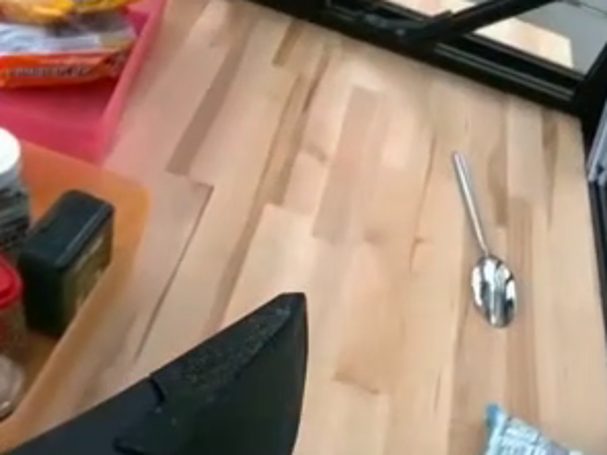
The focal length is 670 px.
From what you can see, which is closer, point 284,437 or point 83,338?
point 284,437

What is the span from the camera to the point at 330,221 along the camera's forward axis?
58.0 cm

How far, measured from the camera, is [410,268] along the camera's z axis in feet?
1.858

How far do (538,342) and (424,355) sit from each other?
0.350 ft

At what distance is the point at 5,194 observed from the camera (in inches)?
16.60

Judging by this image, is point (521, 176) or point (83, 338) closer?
point (83, 338)

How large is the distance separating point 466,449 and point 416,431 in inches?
1.52

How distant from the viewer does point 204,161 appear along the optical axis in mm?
592

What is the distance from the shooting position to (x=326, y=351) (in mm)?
500

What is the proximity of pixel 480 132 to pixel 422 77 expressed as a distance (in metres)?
0.097

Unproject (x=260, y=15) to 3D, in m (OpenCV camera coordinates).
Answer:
(-0.045, -0.235, 0.747)

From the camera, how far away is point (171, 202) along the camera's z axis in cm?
55.7

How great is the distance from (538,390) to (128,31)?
46.4 centimetres

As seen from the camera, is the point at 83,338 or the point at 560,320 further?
the point at 560,320

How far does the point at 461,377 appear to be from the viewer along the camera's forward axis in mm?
508

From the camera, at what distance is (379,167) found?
0.638m

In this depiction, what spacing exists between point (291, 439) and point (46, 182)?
0.417 m

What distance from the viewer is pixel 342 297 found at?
1.746 ft

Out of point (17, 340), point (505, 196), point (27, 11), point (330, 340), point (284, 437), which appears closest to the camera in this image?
point (284, 437)

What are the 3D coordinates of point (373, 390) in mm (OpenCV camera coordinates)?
(52, 118, 487)

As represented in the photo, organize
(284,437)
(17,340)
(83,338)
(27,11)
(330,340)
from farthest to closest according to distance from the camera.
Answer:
(27,11)
(330,340)
(83,338)
(17,340)
(284,437)

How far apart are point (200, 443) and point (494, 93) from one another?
75.1 cm

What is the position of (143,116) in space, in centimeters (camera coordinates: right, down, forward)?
(-13.7, -9.8, 61.0)
